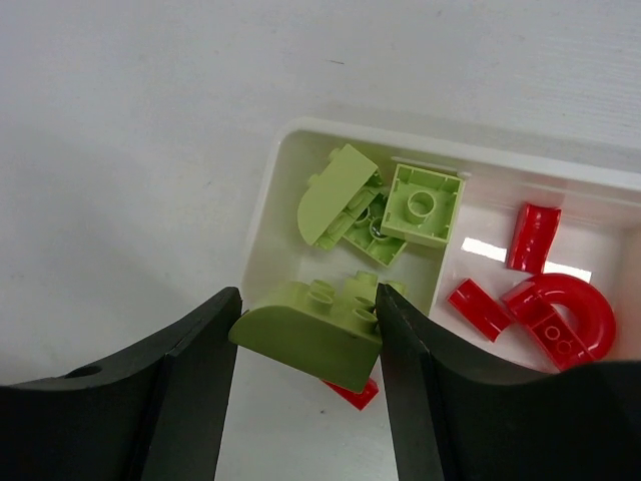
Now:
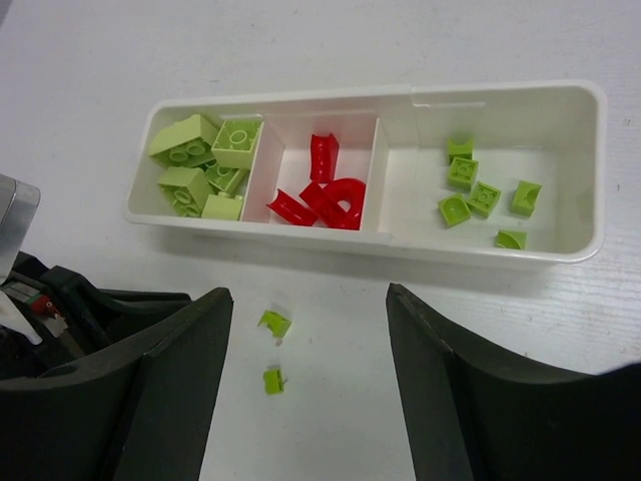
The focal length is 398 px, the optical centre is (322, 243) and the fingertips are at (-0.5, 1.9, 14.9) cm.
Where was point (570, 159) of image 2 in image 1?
out of view
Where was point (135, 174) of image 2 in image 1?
[254, 236]
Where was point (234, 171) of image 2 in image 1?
[400, 242]
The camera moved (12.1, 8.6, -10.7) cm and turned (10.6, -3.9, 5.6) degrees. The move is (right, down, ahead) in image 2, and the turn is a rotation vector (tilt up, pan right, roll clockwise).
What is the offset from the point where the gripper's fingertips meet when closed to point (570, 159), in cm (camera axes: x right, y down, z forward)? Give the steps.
Match in image 1: out of view, so can't triangulate
Estimated depth ≈ 23.1 cm
Right of the camera ≈ 14.6 cm
Down from the camera ≈ -4.9 cm
From the fingertips = (right, down, depth) − fingertips = (14.6, -4.9, 23.1) − (-0.5, 1.9, 14.9) = (15.1, -6.8, 8.2) cm
Would closing now pinch that exact spot? no
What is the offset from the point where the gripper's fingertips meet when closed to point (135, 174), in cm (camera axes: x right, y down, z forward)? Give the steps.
Match in image 1: (254, 236)
Lens distortion: small
With the camera's turn undone = (254, 236) rotated by (-10.6, 3.9, -5.6) degrees = (284, 315)
Disparity in x = 284 − 135 = 149 px
Pixels from centre = 284 − 322 = -38 px
Depth = (focal length × move right − pixels from centre × move ahead) / disparity = (398 × 12.1 − (-38) × (-10.7)) / 149 = (4815.8 − 406.6) / 149 = 4409.2 / 149 = 29.6 cm
Right of the camera = (x − centre x) × depth / focal length = (135 − 322) × 29.6 / 398 = -13.9 cm
Down from the camera = (y − centre y) × depth / focal length = (174 − 243) × 29.6 / 398 = -5.1 cm
From the fingertips = (right, down, depth) − fingertips = (-13.9, -5.1, 29.6) − (-0.5, 1.9, 14.9) = (-13.4, -7.0, 14.7) cm
Would closing now pinch that exact spot? no
